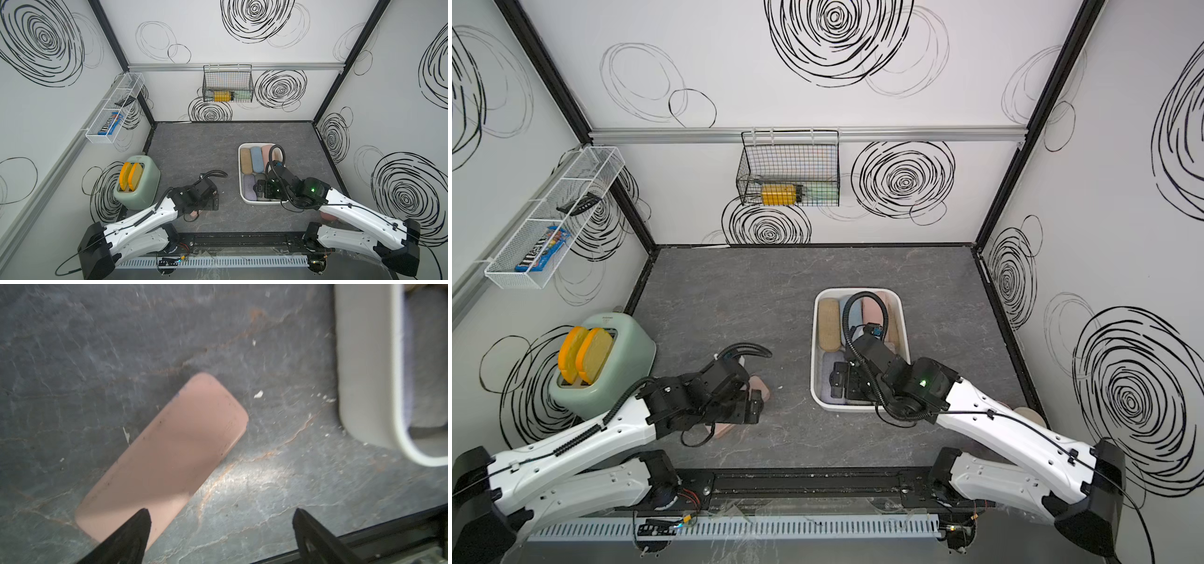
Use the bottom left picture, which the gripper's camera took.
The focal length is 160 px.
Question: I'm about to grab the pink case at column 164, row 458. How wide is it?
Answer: 2.6 in.

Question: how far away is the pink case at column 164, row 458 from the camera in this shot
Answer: 5.1 in.

